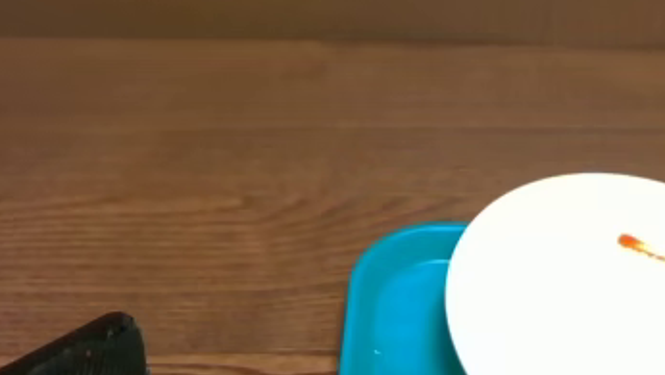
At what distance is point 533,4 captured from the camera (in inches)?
22.27

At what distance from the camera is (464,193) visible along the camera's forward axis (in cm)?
39.9

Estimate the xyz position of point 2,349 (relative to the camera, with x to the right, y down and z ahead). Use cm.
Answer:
(-15.1, 7.4, 33.2)

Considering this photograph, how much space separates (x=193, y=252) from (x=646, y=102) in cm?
36.2

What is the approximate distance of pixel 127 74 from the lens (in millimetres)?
566

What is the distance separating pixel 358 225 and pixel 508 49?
28.3cm

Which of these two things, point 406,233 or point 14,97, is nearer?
point 406,233

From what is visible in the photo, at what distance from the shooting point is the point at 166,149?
1.525 ft

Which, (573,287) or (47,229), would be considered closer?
(573,287)

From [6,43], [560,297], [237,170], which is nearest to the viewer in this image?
[560,297]

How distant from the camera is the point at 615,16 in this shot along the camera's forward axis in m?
0.56

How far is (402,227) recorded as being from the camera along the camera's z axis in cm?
37.5

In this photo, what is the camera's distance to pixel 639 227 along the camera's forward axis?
12.92 inches

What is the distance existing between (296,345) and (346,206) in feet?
0.35

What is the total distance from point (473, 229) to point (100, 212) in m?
0.23

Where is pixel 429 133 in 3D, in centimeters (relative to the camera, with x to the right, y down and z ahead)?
(7.2, -4.0, 45.8)

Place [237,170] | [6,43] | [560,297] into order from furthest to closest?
1. [6,43]
2. [237,170]
3. [560,297]

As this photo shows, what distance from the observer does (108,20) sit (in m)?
0.62

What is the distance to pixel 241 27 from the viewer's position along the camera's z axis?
61.3 centimetres

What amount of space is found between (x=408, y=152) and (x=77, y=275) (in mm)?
213

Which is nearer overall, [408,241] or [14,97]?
[408,241]

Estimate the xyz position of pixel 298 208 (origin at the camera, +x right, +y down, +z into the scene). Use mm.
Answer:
(-19, 12, 400)

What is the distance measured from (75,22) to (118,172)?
253mm
